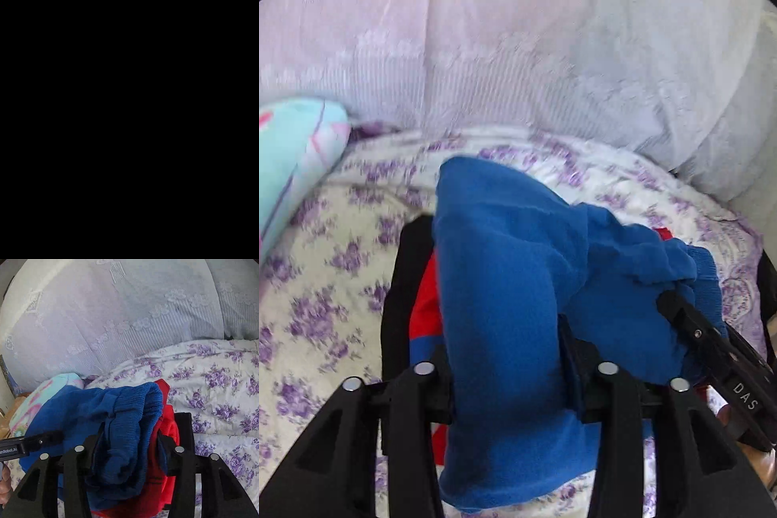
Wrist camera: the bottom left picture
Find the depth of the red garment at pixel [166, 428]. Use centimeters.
12.3 cm.
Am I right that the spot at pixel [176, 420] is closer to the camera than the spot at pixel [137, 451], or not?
No.
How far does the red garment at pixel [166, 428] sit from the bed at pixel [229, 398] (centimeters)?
17.4 cm.
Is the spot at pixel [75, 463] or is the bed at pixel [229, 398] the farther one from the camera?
The bed at pixel [229, 398].
